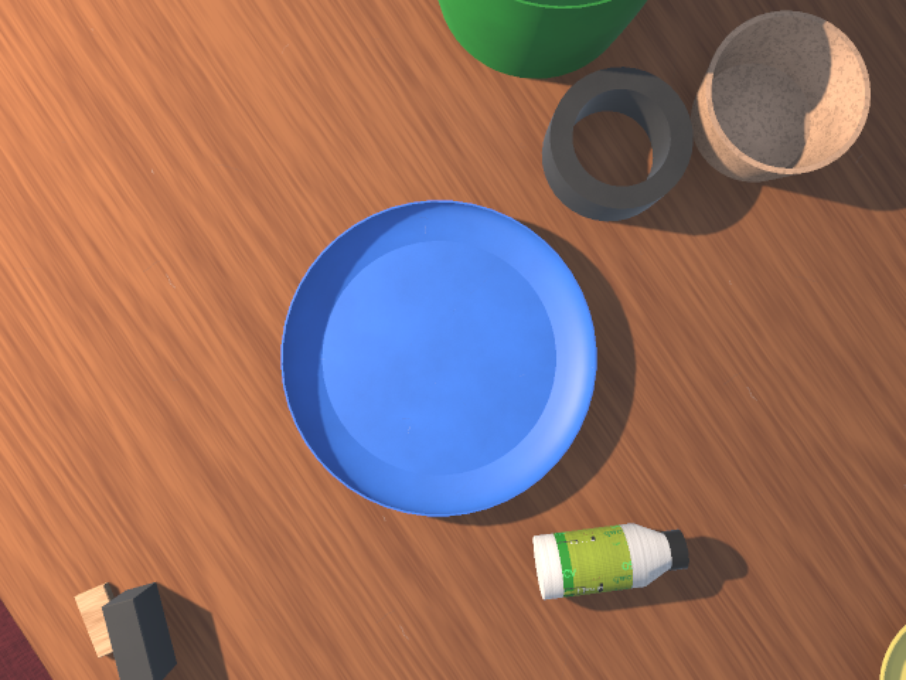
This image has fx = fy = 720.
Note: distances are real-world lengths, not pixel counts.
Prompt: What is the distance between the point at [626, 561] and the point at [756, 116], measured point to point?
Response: about 14.9 inches

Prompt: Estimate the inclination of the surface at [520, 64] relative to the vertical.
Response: about 7 deg

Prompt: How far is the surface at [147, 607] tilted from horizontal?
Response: about 90 deg

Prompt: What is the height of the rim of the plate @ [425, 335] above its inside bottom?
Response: about 0.9 inches

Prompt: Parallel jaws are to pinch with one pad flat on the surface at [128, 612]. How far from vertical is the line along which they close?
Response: about 1 deg

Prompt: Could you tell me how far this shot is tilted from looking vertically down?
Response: about 2 deg

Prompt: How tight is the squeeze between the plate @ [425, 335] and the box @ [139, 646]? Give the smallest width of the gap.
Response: about 6.7 inches

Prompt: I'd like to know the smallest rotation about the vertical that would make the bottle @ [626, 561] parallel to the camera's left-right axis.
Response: about 7 deg

